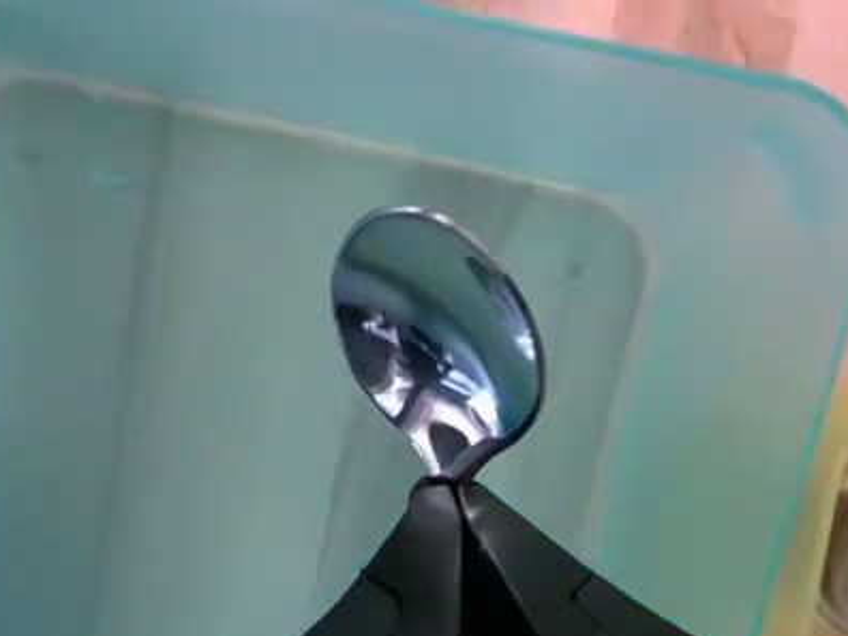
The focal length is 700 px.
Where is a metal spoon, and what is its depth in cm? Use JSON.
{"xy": [437, 341], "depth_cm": 10.8}
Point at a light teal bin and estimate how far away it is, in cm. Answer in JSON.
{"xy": [86, 322], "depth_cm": 16.8}
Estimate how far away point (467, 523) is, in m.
0.09
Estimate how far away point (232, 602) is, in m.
0.18
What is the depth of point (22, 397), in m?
0.17
